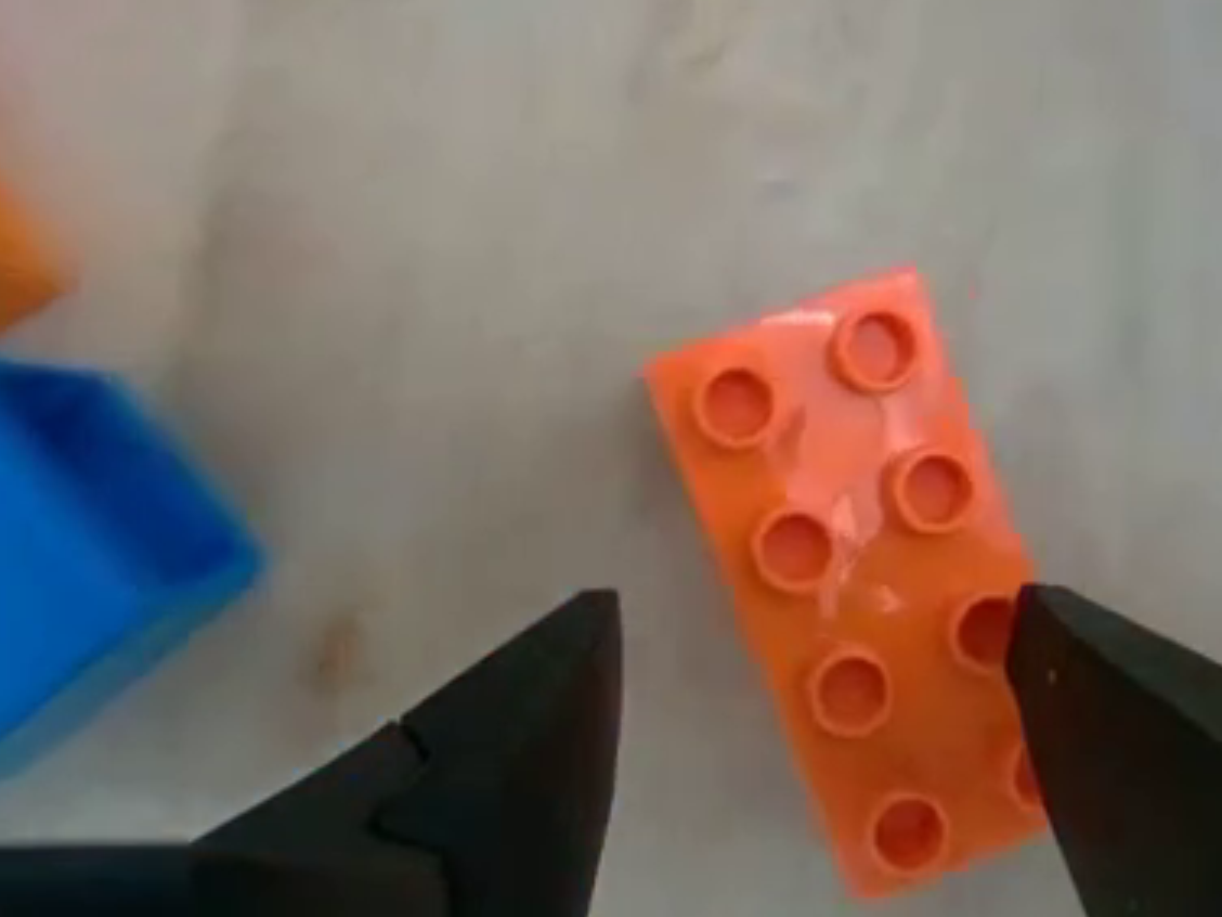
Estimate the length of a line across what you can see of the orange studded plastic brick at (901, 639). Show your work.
Real span ~ 6.3 cm
Opposite edges: (776, 315), (984, 852)
Span in pixels = sqrt((984 - 776)**2 + (852 - 315)**2) = 576 px
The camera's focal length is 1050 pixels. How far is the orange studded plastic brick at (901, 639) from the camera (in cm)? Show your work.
Distance from the camera = focal length * real span / span in pixels = 1050 * 6.3 / 576 = 11.5 cm
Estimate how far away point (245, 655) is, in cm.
12.2
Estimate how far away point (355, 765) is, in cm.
6.7
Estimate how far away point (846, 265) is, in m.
0.129
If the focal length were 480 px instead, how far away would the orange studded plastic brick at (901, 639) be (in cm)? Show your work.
Distance from the camera = focal length * real span / span in pixels = 480 * 6.3 / 576 = 5.2 cm
